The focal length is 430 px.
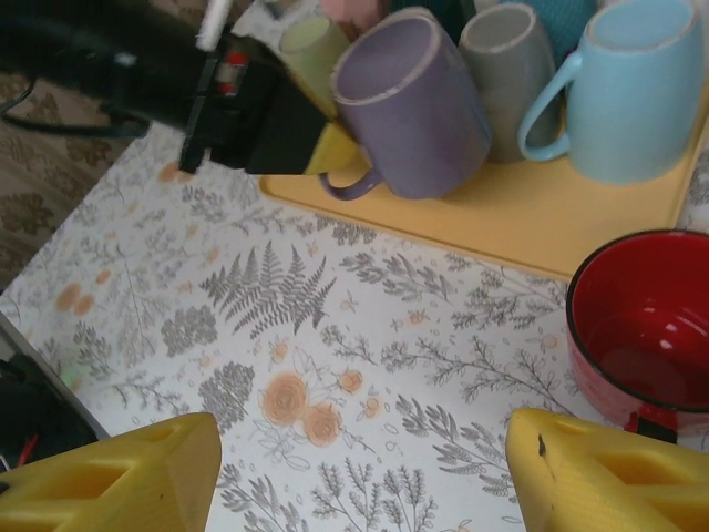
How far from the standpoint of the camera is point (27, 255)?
67.2cm

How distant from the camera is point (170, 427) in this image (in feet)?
0.271

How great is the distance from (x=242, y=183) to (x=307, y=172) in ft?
0.887

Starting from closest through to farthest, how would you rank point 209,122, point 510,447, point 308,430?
point 510,447
point 209,122
point 308,430

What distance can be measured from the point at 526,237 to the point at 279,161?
19.5 cm

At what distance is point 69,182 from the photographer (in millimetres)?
689

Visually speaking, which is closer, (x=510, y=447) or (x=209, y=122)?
(x=510, y=447)

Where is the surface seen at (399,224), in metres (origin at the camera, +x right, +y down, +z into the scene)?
(0.037, -0.036, 0.384)

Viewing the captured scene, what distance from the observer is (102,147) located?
0.713m

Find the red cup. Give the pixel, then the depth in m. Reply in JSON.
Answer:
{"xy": [643, 321], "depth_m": 0.261}

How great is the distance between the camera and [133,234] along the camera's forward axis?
1.785 ft

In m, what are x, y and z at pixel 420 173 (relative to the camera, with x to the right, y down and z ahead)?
(0.041, -0.060, 0.282)

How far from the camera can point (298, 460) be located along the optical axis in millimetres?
316

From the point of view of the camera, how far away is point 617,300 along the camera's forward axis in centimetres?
25.1

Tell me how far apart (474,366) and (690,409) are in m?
0.139

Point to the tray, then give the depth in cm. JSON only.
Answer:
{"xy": [521, 222], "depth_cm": 33.8}

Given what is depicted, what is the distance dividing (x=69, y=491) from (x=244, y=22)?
2.673 feet

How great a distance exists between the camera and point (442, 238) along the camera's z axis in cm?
35.9

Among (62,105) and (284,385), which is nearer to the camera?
(284,385)
